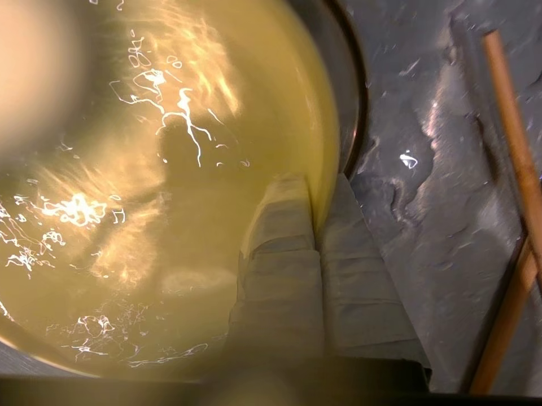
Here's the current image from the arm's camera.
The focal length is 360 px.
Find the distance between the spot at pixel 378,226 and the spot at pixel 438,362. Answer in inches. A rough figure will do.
about 3 inches
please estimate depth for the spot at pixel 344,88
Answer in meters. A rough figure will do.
about 0.14 meters
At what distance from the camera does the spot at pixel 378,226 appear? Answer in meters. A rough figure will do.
about 0.17 meters
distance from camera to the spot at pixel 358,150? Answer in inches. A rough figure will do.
about 6 inches
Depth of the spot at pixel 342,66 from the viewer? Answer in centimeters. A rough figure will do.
about 14 centimeters
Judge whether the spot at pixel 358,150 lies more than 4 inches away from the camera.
yep
